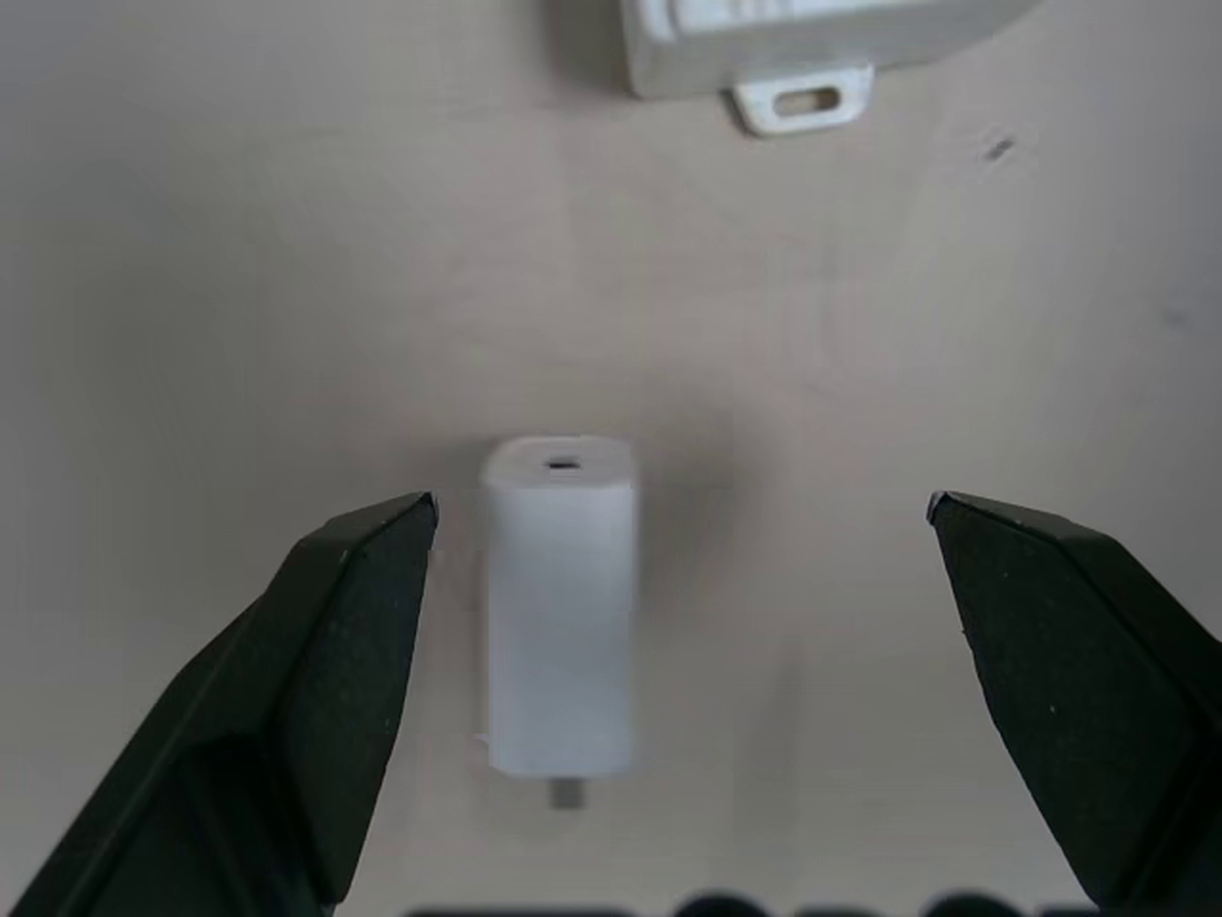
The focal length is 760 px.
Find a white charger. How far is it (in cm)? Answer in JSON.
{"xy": [556, 604], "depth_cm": 10.9}
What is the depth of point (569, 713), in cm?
11.3
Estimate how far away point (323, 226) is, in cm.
12.6
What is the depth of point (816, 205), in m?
0.13
